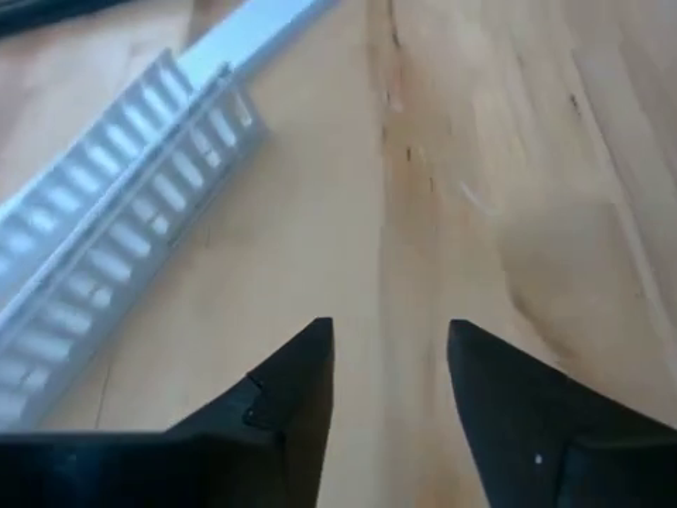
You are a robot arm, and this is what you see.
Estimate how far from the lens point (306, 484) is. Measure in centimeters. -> approx. 7.3cm
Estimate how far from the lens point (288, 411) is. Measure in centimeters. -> approx. 6.3cm
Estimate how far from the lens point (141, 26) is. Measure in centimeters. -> approx. 37.8cm
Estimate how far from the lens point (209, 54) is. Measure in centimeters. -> approx. 32.4cm
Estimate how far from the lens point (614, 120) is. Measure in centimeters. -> approx. 21.2cm
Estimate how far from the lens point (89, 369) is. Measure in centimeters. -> approx. 22.2cm
